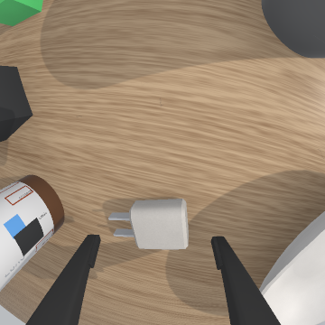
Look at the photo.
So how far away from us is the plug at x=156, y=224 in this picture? About 9.7 cm from the camera.
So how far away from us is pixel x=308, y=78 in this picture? About 7.6 cm from the camera.
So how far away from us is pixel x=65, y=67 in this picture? About 9.4 cm from the camera.
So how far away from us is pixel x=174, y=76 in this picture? About 8.9 cm from the camera.
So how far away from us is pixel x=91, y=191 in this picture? About 11.7 cm from the camera.
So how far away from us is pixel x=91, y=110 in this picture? About 10.0 cm from the camera.
